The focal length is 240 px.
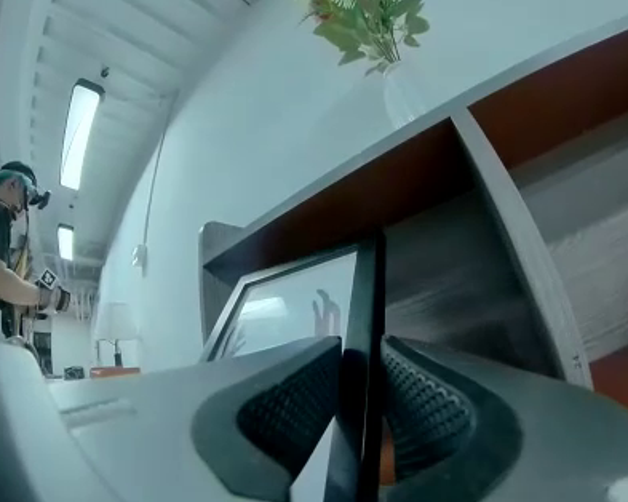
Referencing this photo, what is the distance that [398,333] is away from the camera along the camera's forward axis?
25.1cm

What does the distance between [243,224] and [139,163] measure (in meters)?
1.853

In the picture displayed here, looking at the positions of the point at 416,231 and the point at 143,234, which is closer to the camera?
the point at 416,231

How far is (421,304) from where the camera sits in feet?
0.780

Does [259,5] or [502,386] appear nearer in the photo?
[502,386]

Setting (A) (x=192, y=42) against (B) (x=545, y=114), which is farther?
(A) (x=192, y=42)

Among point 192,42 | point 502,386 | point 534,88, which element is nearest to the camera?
point 502,386

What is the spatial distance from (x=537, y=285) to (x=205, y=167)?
32.04 inches

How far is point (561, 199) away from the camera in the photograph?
0.488 feet

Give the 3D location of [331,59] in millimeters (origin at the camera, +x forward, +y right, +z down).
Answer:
(401, 21, -384)

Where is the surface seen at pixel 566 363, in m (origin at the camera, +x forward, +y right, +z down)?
(0.068, 0.108, 0.056)

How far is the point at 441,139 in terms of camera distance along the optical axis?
5.25 inches

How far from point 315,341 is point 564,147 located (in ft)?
0.916

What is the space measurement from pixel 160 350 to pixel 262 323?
872 millimetres

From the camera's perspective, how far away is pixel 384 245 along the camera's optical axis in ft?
0.480

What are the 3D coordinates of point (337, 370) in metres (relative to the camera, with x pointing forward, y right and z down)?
(0.110, 0.010, 0.057)

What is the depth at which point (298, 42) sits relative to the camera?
0.508 meters

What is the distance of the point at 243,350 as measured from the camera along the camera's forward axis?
157mm

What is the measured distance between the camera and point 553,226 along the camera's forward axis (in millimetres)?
154

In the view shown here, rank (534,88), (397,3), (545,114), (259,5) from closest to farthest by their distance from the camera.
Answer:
(534,88) < (545,114) < (397,3) < (259,5)

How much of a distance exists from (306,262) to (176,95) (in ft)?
6.390

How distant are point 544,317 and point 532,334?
0.126 meters

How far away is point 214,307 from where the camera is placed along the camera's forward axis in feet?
0.938
